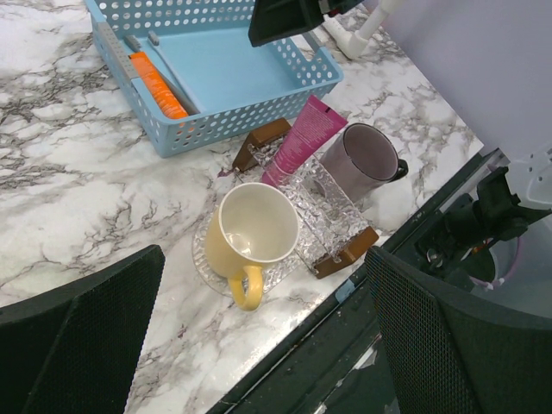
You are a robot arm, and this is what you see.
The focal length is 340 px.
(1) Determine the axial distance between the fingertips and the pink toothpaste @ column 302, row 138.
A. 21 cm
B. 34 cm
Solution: A.
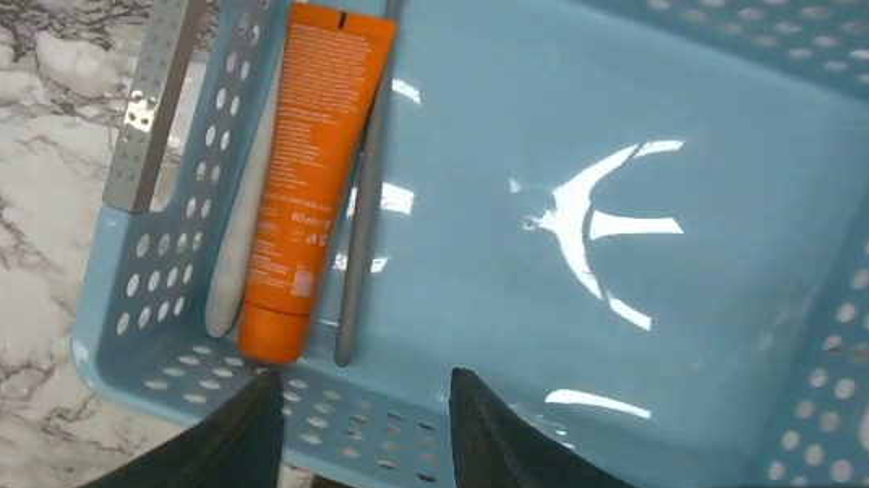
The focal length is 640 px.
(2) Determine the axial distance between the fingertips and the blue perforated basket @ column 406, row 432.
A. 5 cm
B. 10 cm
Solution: A.
